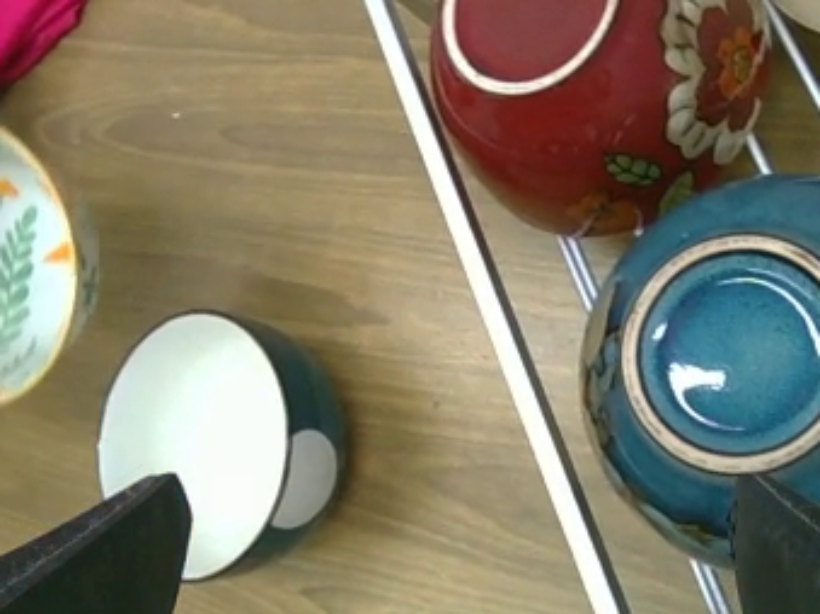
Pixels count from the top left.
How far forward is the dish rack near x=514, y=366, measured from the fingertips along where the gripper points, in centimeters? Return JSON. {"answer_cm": 11}
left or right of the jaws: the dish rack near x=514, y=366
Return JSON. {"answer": "right"}
